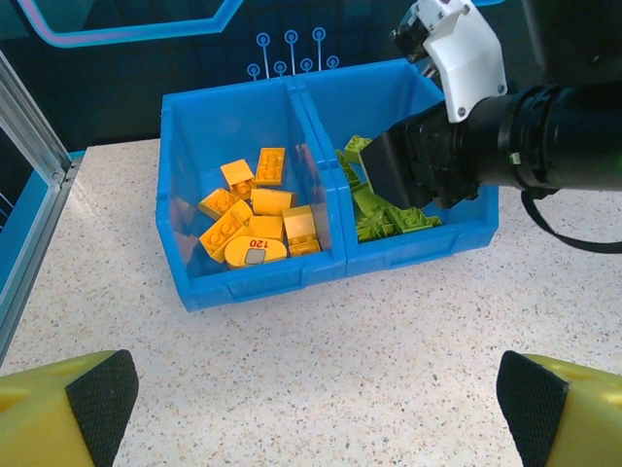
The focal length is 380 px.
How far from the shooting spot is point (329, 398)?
32.2cm

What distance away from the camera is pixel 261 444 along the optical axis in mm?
301

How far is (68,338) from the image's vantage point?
0.368m

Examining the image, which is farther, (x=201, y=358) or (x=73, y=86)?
(x=73, y=86)

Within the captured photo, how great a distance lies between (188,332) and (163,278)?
0.244 feet

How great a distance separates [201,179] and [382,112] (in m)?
0.252

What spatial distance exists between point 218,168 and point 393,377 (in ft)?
1.102

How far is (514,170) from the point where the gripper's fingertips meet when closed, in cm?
18.3

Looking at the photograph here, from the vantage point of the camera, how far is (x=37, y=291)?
40.5 cm

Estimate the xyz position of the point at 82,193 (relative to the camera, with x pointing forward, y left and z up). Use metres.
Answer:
(0.503, 0.307, 0.053)

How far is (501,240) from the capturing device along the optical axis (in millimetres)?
421

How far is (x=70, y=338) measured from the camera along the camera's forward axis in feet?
1.208

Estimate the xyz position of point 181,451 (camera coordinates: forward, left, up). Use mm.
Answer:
(300, 104, -175)

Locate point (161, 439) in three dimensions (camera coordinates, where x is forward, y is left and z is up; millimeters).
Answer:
(307, 122, -169)

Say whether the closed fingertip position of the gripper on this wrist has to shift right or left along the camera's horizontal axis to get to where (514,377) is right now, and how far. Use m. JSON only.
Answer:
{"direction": "right", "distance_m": 0.045}

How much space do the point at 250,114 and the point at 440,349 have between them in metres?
0.335

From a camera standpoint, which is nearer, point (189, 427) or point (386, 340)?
point (189, 427)

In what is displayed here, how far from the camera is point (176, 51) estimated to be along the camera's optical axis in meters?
0.492

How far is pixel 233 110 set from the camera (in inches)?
17.69

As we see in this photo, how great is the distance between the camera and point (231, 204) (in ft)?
1.466

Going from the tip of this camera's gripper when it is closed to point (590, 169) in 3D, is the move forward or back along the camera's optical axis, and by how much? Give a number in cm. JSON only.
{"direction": "forward", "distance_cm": 8.9}

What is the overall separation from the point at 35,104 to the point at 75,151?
85 millimetres

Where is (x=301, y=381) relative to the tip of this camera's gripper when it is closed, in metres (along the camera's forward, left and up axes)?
(0.239, 0.009, -0.097)

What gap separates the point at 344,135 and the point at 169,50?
0.835 ft

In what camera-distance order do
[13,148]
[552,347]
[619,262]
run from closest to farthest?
[552,347] < [619,262] < [13,148]

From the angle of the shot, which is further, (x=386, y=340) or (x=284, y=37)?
(x=284, y=37)

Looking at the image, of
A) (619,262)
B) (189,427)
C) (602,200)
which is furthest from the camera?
(602,200)
